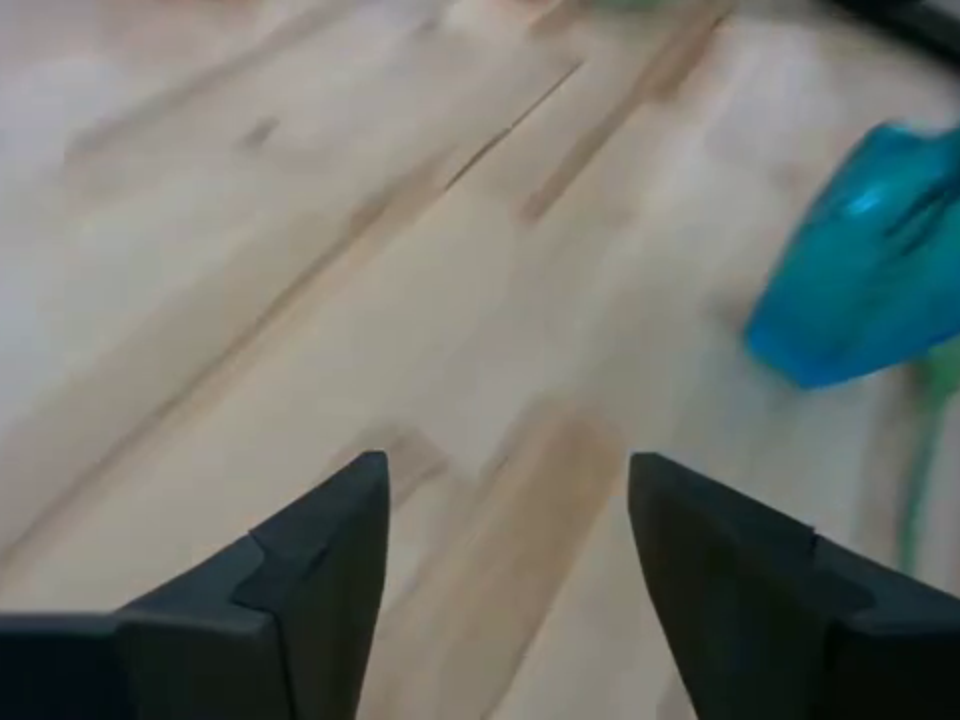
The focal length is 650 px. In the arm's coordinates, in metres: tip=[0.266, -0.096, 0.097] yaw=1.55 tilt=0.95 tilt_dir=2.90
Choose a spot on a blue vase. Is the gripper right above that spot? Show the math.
Blue vase: pixel (885, 283)
Spot straight below the gripper: (383, 614)
Offset right in the image ≈ 0.161 m
Offset up in the image ≈ 0.108 m
Image right, in the arm's axes = (cos(yaw), sin(yaw)) = (cos(1.55), sin(1.55)) = (0.021, 1.000)
Image up, in the arm's axes = (-sin(yaw), cos(yaw)) = (-1.000, 0.021)
Move = offset right · image right + offset up · image up = 0.161 · (0.021, 1.000) + 0.108 · (-1.000, 0.021) = (-0.105, 0.163) m
Goal = tip + move = (0.266, -0.096) + (-0.105, 0.163) = (0.161, 0.067) m
Length of the move = √((-0.105)² + 0.163²) = 0.194 m
Lined up (within 0.02 m)? 0.194 ≥ 0.02, so no
